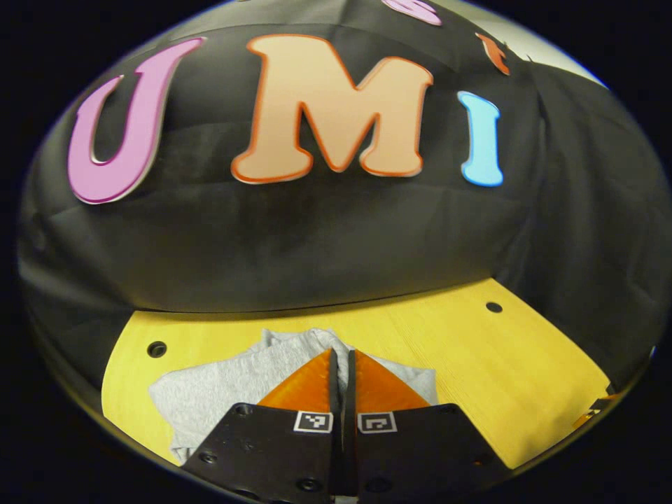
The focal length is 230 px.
> Which one is farther, camera-wise: the spot at (x=500, y=341) or the spot at (x=372, y=395)?
[A] the spot at (x=500, y=341)
[B] the spot at (x=372, y=395)
[A]
> Which is the more faraway one, the spot at (x=428, y=216) or the spot at (x=421, y=117)?
[A] the spot at (x=421, y=117)
[B] the spot at (x=428, y=216)
[B]
> Any idea how far the spot at (x=253, y=184) is from the spot at (x=442, y=358)?
[A] 120.7 centimetres
[B] 189.3 centimetres
[C] 76.9 centimetres
[D] 49.0 centimetres
[D]
> How far away from the viewer does the spot at (x=253, y=184) sit?
[A] 17.6 centimetres
[B] 30.8 centimetres
[C] 94.3 centimetres
[D] 53.9 centimetres
[B]
> What is the distance between the camera and the spot at (x=454, y=103)?
[A] 31.1 centimetres
[B] 56.2 centimetres
[A]
> Depth reading at the spot at (x=442, y=358)?
[A] 17.1 centimetres
[B] 36.1 centimetres
[B]
> Let me check the distance from the spot at (x=372, y=395) to the spot at (x=421, y=117).
[A] 20.5 centimetres
[B] 44.7 centimetres
[C] 212.8 centimetres
[D] 97.6 centimetres
[B]
> How long would a straight line from the spot at (x=500, y=341) to the spot at (x=454, y=103) be?
[A] 60.7 centimetres
[B] 129.1 centimetres
[A]
